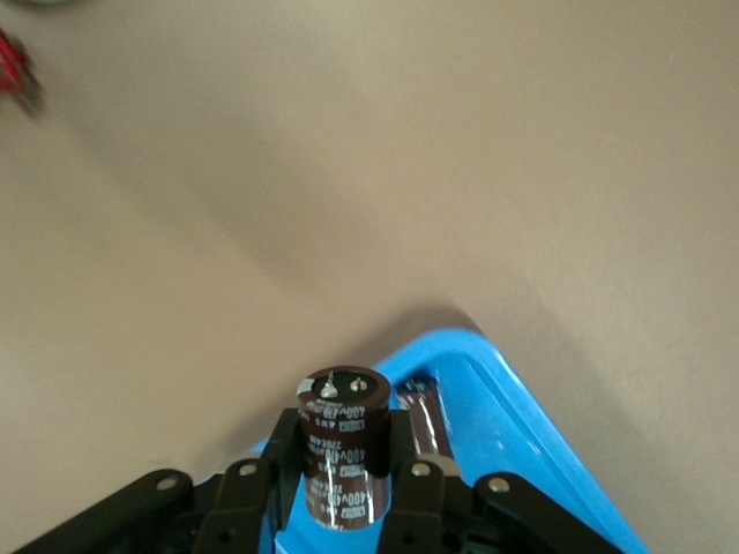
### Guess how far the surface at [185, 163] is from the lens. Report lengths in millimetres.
Approximately 303 millimetres

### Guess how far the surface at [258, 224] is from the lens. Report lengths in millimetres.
Approximately 306 millimetres

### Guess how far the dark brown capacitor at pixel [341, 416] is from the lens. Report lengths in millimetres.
Approximately 130 millimetres

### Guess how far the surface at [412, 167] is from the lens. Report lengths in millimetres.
Approximately 285 millimetres

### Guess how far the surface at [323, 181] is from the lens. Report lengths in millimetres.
Approximately 294 millimetres

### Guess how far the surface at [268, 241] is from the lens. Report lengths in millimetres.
Approximately 308 millimetres

